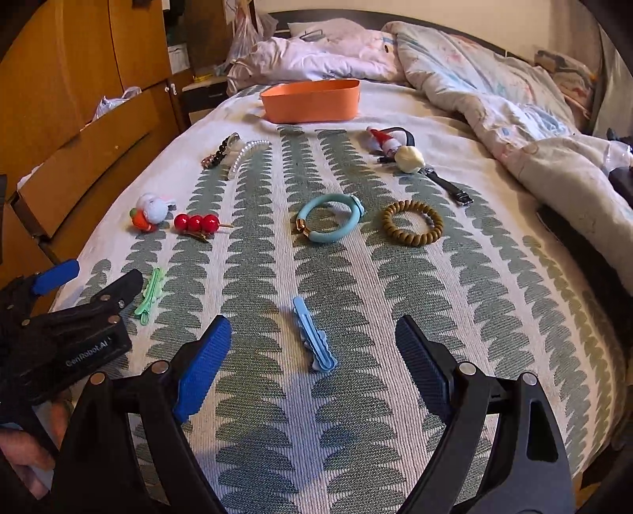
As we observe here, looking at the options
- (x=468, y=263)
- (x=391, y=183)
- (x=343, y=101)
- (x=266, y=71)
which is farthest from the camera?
(x=266, y=71)

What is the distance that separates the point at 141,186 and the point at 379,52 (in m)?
1.044

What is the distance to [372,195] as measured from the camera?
24.4 cm

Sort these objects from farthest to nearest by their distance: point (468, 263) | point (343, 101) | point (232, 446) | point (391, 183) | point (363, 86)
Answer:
point (363, 86) > point (343, 101) > point (391, 183) > point (468, 263) > point (232, 446)

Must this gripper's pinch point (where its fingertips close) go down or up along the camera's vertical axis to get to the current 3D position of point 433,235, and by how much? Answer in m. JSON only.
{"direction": "up", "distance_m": 0.052}

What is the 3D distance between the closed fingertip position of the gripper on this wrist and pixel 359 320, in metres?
0.049

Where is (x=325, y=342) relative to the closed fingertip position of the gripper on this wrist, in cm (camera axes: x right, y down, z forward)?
(0.8, 2.3, 2.9)

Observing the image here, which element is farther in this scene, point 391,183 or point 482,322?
point 391,183

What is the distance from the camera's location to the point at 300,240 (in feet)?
0.745

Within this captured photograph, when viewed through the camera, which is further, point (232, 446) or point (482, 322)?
point (482, 322)

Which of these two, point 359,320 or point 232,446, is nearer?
point 232,446

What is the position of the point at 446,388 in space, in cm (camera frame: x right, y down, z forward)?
(4.5, 4.5, 6.5)

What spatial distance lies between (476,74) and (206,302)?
4.325 ft

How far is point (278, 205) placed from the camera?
10.32 inches

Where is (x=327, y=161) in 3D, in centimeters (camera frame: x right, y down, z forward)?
(2.1, -12.9, 32.5)

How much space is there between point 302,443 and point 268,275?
13.4 cm

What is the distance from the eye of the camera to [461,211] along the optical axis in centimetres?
22.8

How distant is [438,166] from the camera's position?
30.5 cm

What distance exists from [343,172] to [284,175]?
76 millimetres

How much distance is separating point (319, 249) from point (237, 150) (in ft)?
0.716

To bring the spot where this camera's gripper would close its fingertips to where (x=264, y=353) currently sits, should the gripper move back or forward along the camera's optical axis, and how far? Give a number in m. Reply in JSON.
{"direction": "forward", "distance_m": 0.028}

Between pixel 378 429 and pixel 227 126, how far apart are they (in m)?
0.543

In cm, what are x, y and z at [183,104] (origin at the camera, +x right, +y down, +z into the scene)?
(-87.6, -101.9, 127.0)

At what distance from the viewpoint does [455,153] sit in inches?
13.11

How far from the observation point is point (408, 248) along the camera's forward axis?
19.1cm

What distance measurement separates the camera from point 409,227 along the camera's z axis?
0.206 metres

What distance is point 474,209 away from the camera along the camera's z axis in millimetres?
231
